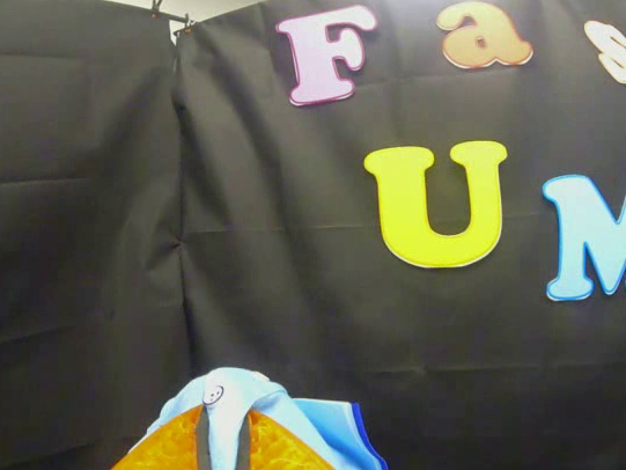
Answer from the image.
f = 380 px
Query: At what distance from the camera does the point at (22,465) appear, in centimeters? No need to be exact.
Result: 51 cm
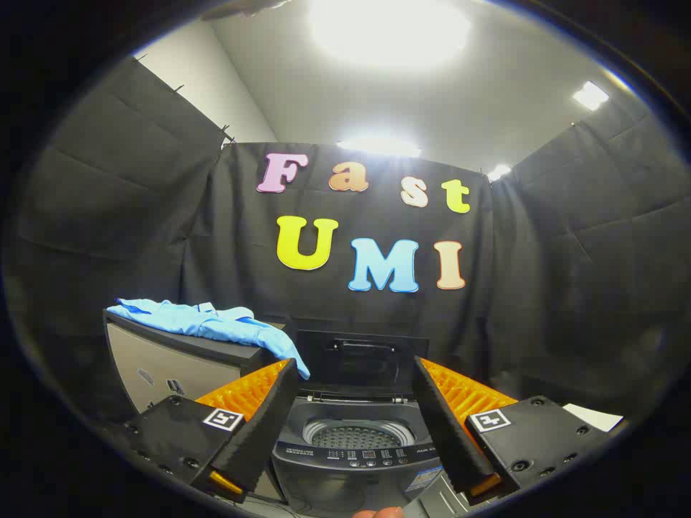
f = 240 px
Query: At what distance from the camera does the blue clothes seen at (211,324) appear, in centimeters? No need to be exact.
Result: 36 cm
